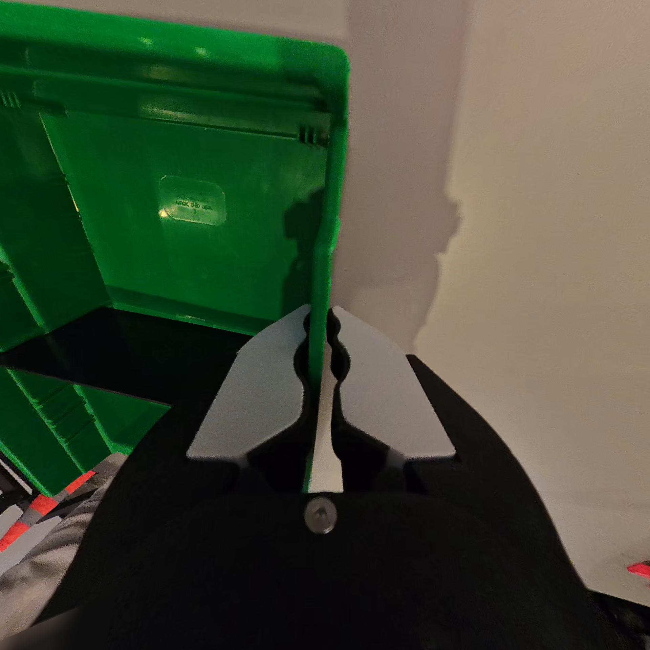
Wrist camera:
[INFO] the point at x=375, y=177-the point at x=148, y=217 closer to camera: point at x=375, y=177
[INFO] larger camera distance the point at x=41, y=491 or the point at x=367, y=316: point at x=41, y=491
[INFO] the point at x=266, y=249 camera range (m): 0.17
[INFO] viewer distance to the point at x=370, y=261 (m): 0.17
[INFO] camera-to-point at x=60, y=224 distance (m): 0.18
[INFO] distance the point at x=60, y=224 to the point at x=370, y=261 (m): 0.20
